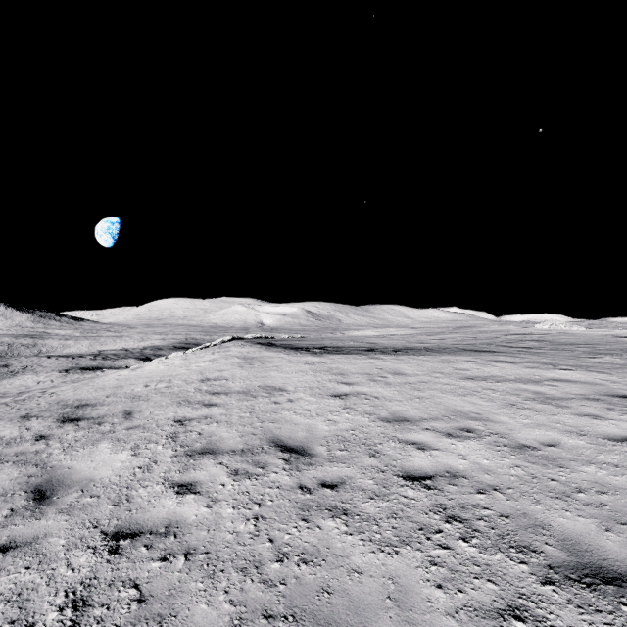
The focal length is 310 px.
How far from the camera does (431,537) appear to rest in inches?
142

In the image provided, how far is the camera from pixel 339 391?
9.22 metres

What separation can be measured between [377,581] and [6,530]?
4939 mm

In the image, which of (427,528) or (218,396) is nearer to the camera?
(427,528)

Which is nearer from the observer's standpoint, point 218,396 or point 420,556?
point 420,556

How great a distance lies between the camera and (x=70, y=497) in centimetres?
502

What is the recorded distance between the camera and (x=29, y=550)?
3.81 m

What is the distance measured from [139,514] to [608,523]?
5.96 m

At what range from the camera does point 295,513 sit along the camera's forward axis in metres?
4.18

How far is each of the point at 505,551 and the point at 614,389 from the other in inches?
305

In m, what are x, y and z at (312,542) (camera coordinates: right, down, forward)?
(-0.02, 2.67, 3.65)

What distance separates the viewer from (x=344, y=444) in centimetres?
611

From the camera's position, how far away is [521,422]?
6.62 meters

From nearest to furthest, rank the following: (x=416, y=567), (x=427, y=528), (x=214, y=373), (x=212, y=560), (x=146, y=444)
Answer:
(x=416, y=567) < (x=212, y=560) < (x=427, y=528) < (x=146, y=444) < (x=214, y=373)

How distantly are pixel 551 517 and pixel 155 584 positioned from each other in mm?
4557

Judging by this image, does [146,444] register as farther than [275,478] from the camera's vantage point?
Yes

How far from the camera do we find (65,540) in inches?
155

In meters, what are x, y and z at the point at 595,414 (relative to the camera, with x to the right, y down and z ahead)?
(6.16, 2.22, 6.86)

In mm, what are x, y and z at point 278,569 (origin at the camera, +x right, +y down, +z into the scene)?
(-365, 2689, 3291)

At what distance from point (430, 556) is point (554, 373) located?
30.0 ft

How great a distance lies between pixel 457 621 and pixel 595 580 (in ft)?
4.85

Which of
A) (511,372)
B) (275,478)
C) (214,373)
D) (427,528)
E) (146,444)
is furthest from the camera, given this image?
(214,373)

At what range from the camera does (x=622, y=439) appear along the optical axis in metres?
5.76
